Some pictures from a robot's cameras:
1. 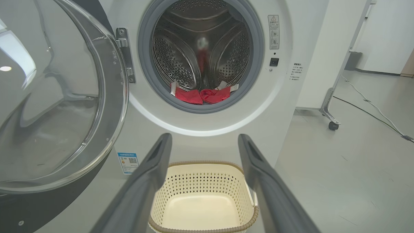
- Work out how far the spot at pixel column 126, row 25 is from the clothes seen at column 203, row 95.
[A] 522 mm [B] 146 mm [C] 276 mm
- C
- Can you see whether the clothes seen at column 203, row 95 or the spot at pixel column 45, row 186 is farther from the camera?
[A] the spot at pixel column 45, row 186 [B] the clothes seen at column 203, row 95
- B
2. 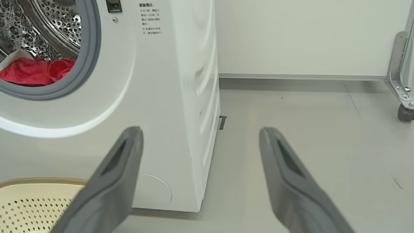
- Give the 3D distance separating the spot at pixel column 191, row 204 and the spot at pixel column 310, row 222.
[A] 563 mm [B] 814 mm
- A
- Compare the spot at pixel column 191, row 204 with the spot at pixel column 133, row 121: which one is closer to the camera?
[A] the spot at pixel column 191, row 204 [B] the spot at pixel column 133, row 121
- B
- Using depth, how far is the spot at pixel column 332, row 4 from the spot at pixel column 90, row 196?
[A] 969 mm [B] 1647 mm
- A
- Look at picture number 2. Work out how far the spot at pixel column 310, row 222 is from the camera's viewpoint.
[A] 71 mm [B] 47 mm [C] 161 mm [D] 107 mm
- A
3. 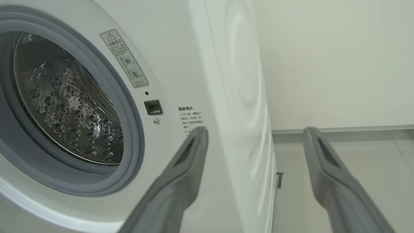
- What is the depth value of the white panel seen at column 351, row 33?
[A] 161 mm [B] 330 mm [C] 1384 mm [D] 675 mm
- D
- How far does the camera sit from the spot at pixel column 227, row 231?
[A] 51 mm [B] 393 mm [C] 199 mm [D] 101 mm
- B
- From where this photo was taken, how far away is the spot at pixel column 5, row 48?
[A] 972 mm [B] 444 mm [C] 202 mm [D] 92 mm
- B
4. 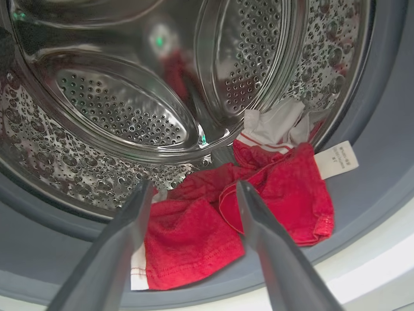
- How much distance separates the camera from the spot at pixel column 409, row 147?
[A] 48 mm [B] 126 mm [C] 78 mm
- B
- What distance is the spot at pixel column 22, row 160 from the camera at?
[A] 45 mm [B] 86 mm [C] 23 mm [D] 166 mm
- D
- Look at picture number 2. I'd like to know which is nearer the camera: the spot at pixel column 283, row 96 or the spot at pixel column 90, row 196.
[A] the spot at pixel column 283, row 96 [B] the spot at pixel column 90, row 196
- B
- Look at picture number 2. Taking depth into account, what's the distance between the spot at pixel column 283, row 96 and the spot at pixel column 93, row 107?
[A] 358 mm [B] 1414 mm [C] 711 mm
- C
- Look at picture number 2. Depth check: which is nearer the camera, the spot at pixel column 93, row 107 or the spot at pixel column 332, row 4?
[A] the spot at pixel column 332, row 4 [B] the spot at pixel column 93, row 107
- B
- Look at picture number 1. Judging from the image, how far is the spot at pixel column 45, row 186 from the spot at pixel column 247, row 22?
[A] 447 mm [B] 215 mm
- A
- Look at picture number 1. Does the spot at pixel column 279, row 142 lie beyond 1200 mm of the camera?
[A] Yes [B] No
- B
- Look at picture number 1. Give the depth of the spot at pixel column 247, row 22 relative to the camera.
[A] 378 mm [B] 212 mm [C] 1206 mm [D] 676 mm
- A
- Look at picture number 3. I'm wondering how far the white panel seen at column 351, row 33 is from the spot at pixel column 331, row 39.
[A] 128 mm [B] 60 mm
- B
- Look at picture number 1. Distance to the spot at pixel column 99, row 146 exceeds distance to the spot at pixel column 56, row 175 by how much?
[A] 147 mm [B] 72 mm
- B
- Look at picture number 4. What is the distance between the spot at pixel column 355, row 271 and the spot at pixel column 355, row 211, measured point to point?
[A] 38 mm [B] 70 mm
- B
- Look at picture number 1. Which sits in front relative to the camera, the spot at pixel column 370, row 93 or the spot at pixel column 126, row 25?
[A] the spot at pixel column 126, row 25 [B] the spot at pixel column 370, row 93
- A
